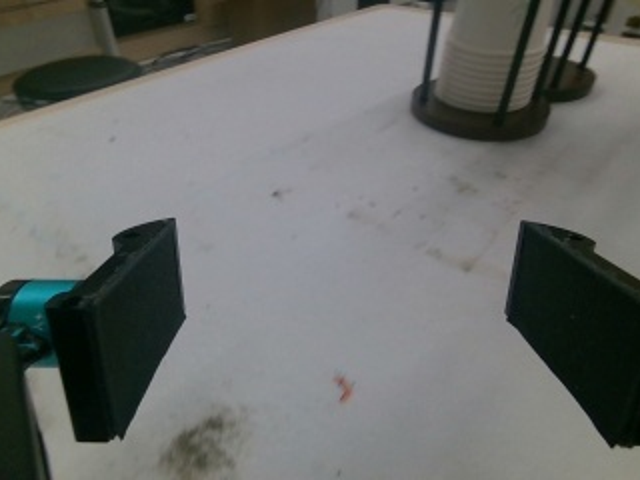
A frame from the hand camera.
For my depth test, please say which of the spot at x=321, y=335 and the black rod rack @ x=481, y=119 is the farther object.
The black rod rack @ x=481, y=119.
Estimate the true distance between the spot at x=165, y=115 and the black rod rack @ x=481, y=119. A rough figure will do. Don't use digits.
Twenty-five centimetres.
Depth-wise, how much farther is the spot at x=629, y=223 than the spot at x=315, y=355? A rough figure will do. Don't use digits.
Seven centimetres.
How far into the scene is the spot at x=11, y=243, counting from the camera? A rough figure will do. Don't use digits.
Twenty-three centimetres.
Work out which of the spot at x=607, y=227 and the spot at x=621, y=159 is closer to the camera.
The spot at x=607, y=227.
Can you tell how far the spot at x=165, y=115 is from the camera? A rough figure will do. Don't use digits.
Thirty-six centimetres.
